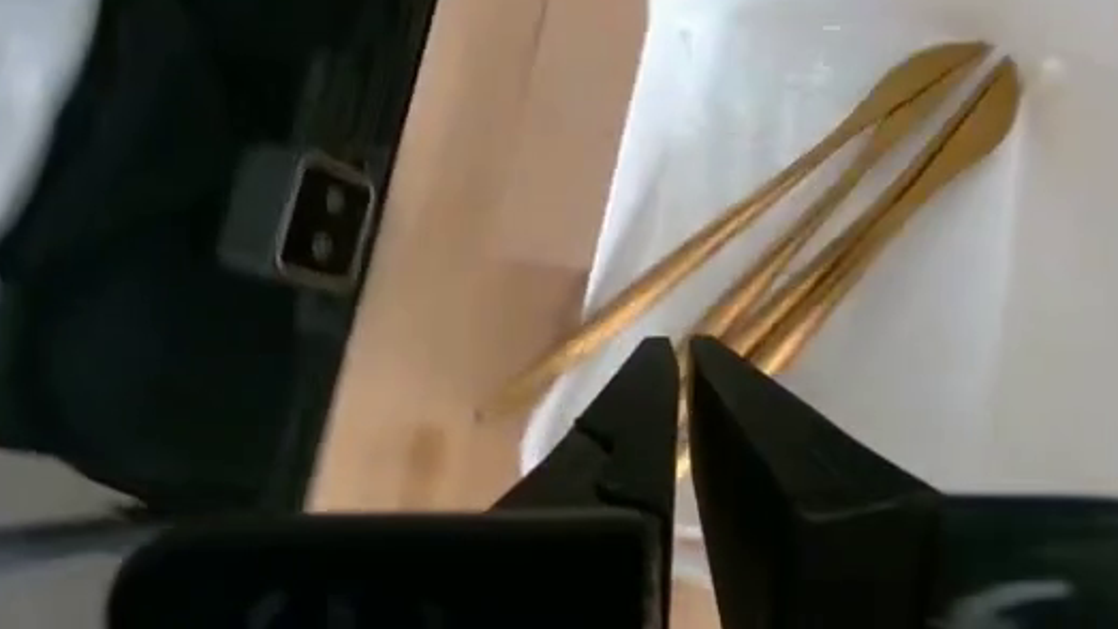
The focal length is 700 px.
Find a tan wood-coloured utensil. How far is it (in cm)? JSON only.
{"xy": [926, 67], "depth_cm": 24.4}
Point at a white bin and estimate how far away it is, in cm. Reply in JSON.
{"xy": [977, 356], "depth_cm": 23.3}
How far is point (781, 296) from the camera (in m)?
0.244
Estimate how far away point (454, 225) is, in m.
0.279
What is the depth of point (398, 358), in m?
0.273
